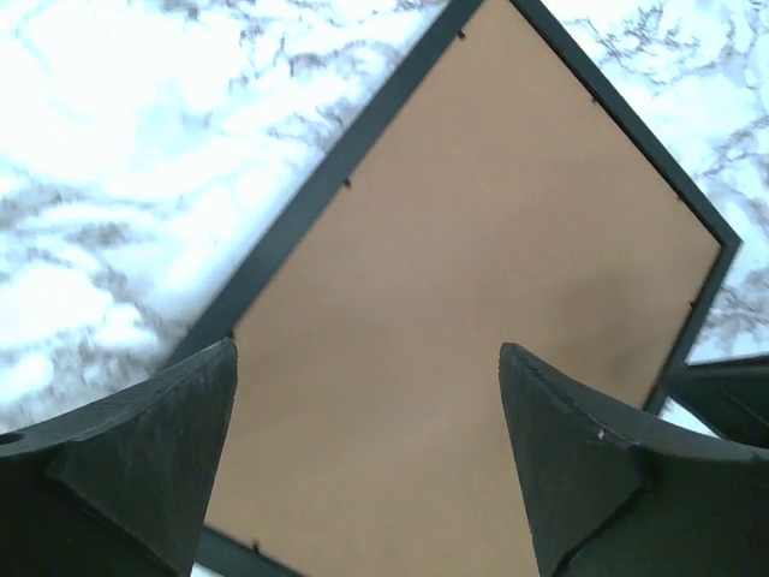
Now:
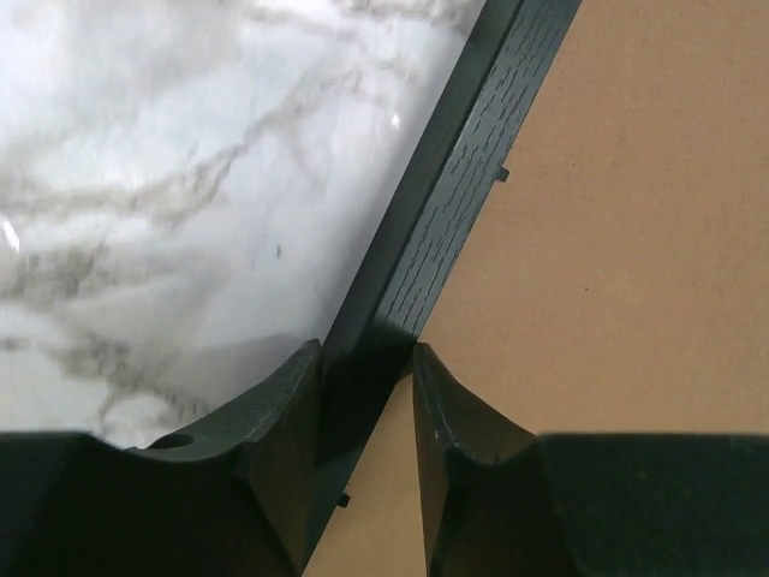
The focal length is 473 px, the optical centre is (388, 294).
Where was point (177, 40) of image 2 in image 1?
[181, 137]
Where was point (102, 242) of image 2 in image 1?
[126, 221]
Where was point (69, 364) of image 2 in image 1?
[94, 281]
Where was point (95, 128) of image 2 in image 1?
[136, 169]
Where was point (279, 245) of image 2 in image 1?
[215, 240]
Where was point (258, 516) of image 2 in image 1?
on the gripper
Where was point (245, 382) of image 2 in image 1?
[186, 310]
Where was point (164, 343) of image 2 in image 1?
[146, 279]
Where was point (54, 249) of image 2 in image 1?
[103, 221]
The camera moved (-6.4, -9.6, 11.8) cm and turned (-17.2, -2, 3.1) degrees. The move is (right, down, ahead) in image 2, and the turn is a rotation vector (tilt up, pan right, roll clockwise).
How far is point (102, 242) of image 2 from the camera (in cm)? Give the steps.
Same point in image 1: (126, 221)
Lens distortion: small
Without the rotation = (126, 221) rotated by (17.2, 2, -3.1) degrees = (116, 83)
Parallax in y = 83 - 242 = -159 px
Pixels from centre = 83 - 294 = -211 px
Depth = (focal length * move down - pixels from centre * move ahead) / parallax = (473 * (-9.6) - (-211) * 11.8) / (-159) = (-4540.8 - (-2489.8)) / (-159) = -2051 / (-159) = 12.9 cm
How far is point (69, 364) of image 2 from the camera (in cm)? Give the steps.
Same point in image 1: (94, 281)
Lens distortion: small
Without the rotation = (94, 281) rotated by (17.2, 2, -3.1) degrees = (98, 152)
Parallax in y = 152 - 364 = -212 px
Pixels from centre = 152 - 294 = -142 px
Depth = (focal length * move down - pixels from centre * move ahead) / parallax = (473 * (-9.6) - (-142) * 11.8) / (-212) = (-4540.8 - (-1675.6)) / (-212) = -2865.2 / (-212) = 13.5 cm
